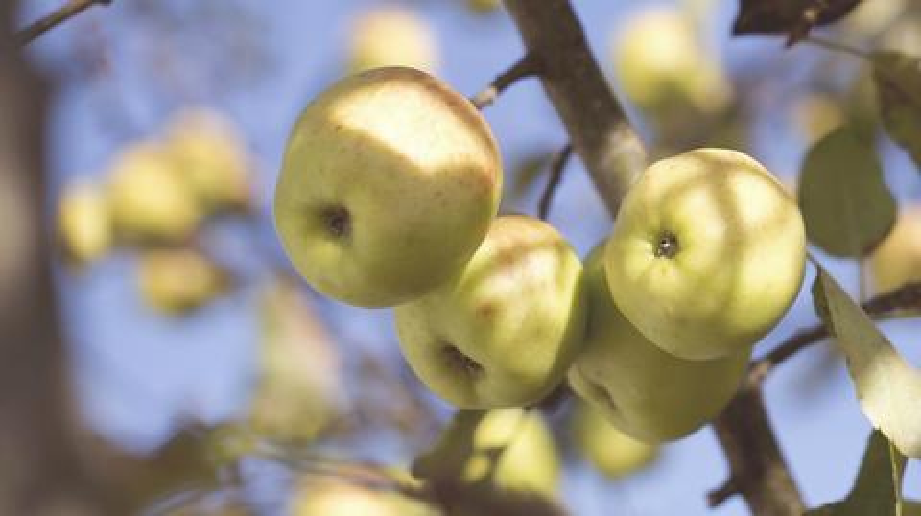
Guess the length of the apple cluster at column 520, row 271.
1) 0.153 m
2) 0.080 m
1
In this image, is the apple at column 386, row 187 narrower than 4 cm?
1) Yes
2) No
2
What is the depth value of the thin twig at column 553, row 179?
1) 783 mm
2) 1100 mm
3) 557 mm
1
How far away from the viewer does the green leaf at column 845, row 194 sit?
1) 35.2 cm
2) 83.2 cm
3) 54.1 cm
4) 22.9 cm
2
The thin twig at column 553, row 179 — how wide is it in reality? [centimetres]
0.4 cm
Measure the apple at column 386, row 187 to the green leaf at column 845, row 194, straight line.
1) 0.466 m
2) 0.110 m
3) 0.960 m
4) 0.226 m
4
